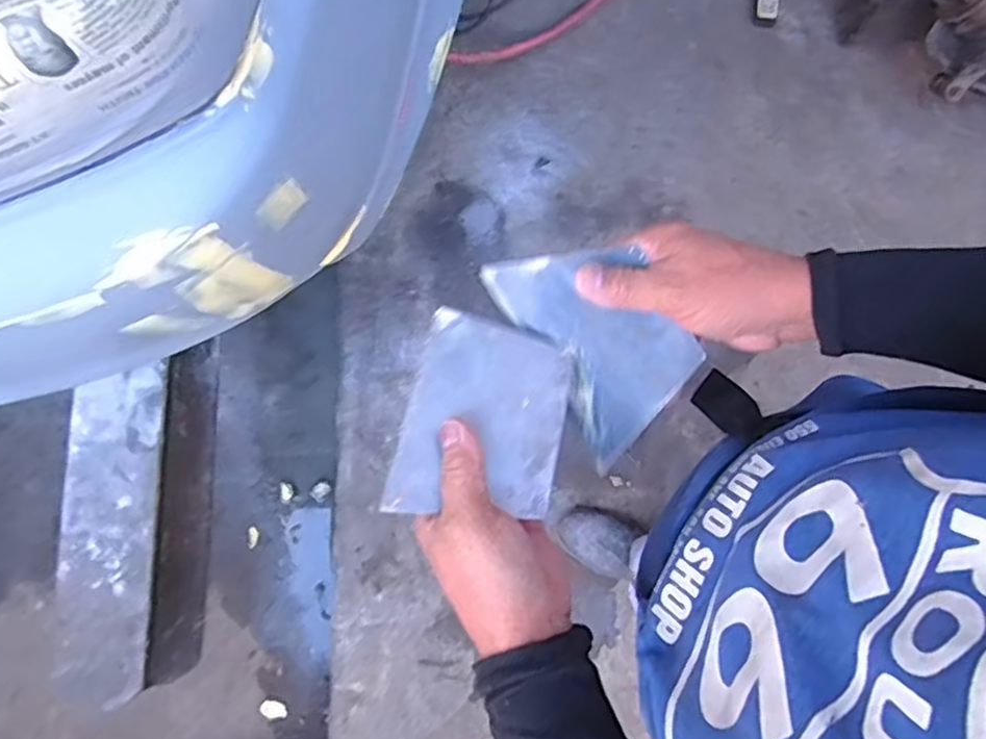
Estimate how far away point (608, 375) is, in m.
0.403
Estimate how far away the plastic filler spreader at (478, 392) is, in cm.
39.4
